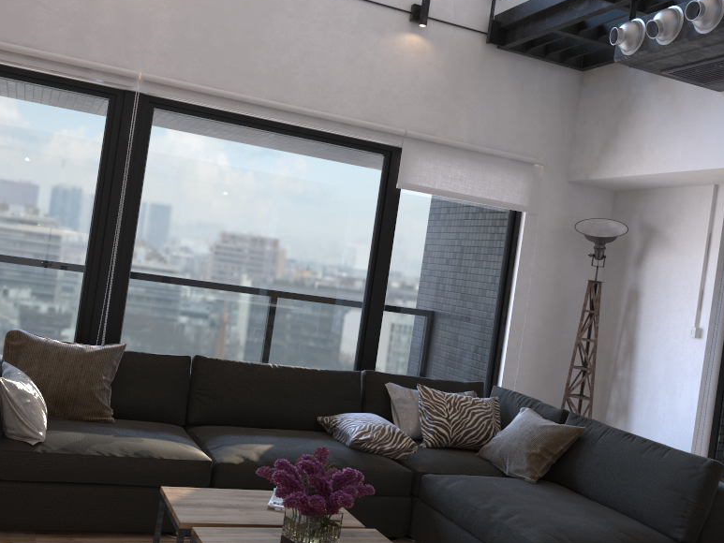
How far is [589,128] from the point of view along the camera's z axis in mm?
5485

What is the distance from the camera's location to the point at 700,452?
4885 millimetres

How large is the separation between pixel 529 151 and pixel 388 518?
272cm

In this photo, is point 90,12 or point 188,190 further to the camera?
point 188,190

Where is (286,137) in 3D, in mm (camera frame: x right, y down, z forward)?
(-454, -803, 4950)

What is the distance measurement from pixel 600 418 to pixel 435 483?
7.24ft

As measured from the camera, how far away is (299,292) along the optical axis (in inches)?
198

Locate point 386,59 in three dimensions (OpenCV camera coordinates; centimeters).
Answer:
(15, -130, 508)

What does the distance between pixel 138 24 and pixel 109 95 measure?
16.3 inches

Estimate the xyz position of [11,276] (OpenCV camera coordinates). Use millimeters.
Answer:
(-1876, 28, 4406)

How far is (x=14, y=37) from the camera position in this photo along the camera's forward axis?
168 inches

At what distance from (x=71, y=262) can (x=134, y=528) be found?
1687mm

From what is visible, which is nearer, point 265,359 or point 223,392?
point 223,392

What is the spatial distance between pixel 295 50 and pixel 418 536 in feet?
9.19

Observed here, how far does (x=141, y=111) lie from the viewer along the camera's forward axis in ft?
15.1

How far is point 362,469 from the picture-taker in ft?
12.6

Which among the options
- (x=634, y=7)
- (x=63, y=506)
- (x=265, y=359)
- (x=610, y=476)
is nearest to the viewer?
(x=63, y=506)

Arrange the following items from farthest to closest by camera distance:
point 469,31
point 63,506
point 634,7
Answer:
point 469,31, point 634,7, point 63,506

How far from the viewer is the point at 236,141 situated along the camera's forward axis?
4839 millimetres

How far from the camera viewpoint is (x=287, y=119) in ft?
15.9

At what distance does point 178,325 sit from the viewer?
4.76 meters

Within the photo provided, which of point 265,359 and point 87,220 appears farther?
point 265,359

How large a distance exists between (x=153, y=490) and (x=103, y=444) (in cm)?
28
